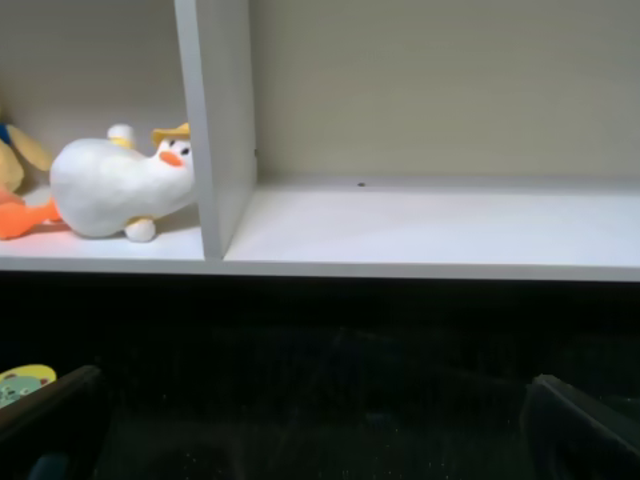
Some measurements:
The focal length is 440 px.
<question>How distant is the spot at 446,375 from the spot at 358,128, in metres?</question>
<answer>0.254 metres</answer>
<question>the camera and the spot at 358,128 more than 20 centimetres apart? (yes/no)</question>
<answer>yes</answer>
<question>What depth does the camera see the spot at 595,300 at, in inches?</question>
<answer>15.9 inches</answer>
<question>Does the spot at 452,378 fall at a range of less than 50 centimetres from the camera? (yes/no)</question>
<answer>yes</answer>
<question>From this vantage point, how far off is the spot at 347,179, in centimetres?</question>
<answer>47.2 centimetres</answer>
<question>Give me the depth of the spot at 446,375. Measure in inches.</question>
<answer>13.2 inches</answer>
